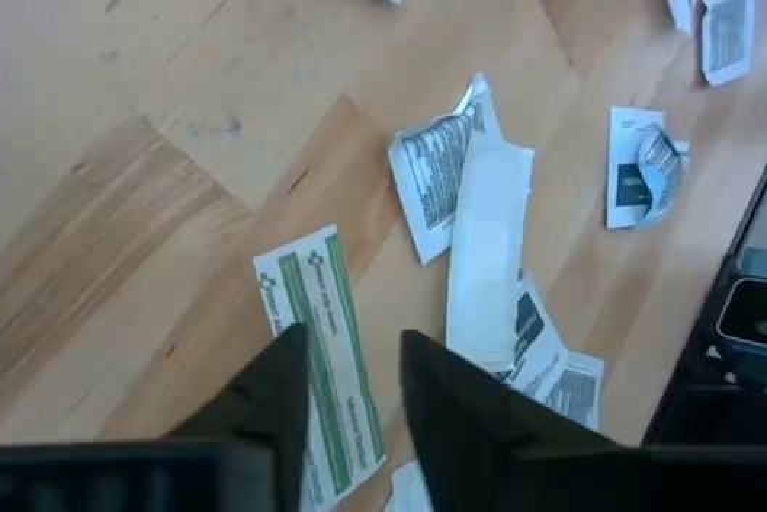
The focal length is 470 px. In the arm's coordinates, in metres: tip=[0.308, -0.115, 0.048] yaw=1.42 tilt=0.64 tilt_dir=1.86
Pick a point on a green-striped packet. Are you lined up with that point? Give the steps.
Green-striped packet: pixel (302, 278)
Going straight down, the gripper lands at: (278, 319)
Offset right in the picture ≈ 0.008 m
Offset up in the picture ≈ 0.011 m
Picture right, in the arm's axes = (cos(yaw), sin(yaw)) = (cos(1.42), sin(1.42)) = (0.150, 0.989)
Picture up, in the arm's axes = (-sin(yaw), cos(yaw)) = (-0.989, 0.150)
Move = offset right · picture right + offset up · picture up = 0.008 · (0.150, 0.989) + 0.011 · (-0.989, 0.150) = (-0.010, 0.010) m
Goal = tip + move = (0.308, -0.115) + (-0.010, 0.010) = (0.298, -0.105) m
Length of the move = √((-0.010)² + 0.010²) = 0.014 m
Lined up (within 0.02 m)? 0.014 < 0.02, so yes
